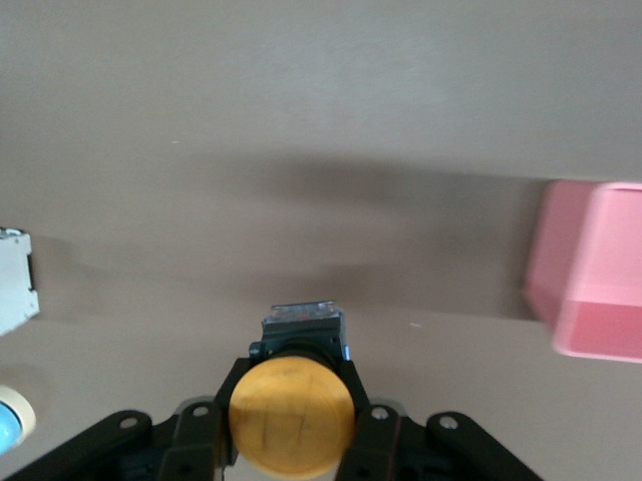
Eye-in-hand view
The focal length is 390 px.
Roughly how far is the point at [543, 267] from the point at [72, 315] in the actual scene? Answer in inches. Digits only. 15.3
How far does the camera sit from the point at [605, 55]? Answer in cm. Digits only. 25.1
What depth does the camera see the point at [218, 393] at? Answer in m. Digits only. 0.134
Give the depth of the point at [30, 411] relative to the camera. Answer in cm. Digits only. 37.4
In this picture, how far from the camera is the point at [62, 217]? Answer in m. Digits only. 0.313
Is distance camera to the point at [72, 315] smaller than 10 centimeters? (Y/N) N.
